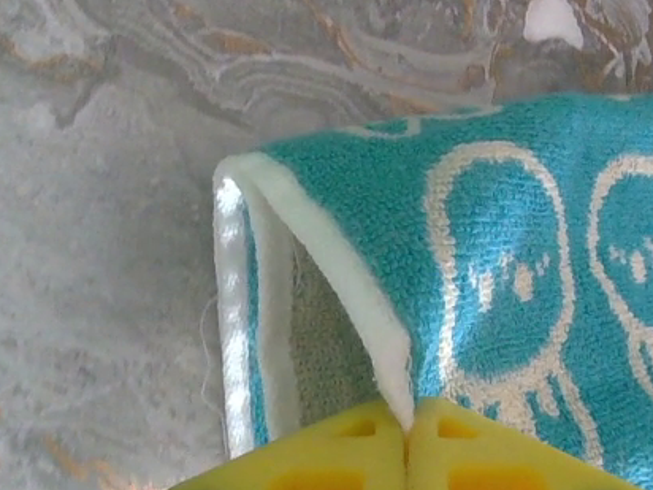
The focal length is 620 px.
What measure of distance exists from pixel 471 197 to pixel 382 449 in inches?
2.12

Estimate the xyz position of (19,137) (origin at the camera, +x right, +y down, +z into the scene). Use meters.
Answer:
(-0.065, -0.023, 0.138)

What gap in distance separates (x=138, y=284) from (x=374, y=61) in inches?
3.15

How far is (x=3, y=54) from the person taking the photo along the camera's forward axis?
0.445ft

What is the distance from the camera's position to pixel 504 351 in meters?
0.112

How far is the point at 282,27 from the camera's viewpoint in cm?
15.2

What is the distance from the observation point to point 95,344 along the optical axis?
147 millimetres

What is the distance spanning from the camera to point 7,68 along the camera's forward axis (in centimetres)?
13.6

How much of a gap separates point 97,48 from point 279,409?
0.089m

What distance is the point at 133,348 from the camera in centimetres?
14.9

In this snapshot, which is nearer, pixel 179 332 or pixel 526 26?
pixel 179 332

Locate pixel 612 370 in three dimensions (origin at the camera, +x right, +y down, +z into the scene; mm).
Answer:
(59, 26, 125)

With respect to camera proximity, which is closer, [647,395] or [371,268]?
[371,268]

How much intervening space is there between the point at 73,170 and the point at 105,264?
22 millimetres

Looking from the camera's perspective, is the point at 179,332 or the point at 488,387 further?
the point at 179,332

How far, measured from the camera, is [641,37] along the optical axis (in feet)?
0.605

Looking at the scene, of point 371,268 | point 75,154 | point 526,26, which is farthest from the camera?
point 526,26

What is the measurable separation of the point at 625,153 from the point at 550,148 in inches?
1.05

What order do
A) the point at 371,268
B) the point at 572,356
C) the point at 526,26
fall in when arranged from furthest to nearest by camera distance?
the point at 526,26 > the point at 572,356 > the point at 371,268

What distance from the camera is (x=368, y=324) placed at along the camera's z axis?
91 mm

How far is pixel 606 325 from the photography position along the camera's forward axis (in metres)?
0.128

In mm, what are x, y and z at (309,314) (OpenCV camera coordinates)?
(-3, 15, 134)

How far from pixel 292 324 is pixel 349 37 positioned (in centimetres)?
7.4
